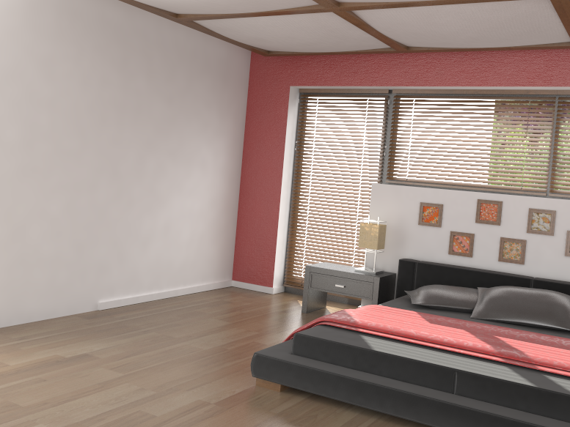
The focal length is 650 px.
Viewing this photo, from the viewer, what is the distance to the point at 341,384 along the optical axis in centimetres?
343

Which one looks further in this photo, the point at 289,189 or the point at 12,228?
the point at 289,189

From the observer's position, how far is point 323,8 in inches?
174

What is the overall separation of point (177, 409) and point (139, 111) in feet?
9.43

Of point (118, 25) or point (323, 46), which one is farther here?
point (323, 46)

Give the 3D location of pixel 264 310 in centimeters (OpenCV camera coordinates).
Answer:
(-18, 85, 577)

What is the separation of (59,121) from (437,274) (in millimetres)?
3240

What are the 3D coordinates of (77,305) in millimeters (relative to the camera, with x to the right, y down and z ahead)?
(-1599, 706, 4992)

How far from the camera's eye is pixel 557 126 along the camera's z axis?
5.48m

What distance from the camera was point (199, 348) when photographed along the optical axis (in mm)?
4348

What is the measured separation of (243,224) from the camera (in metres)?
6.76

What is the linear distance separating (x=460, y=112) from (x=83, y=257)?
11.4 ft

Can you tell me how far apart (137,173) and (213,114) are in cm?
118

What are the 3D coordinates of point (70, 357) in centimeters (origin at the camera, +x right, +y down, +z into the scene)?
(-129, 86, 391)

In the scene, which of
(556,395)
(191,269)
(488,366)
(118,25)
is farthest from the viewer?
(191,269)

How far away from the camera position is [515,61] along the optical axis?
5.43m

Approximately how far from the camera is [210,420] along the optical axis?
3145mm

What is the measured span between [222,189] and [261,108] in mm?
929

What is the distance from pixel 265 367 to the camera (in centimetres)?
365

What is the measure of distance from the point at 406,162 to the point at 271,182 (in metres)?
1.37

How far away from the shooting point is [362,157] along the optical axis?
6362 mm

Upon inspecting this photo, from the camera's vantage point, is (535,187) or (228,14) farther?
(535,187)

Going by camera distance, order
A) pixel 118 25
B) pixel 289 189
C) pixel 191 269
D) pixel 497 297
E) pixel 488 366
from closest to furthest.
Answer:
1. pixel 488 366
2. pixel 497 297
3. pixel 118 25
4. pixel 191 269
5. pixel 289 189
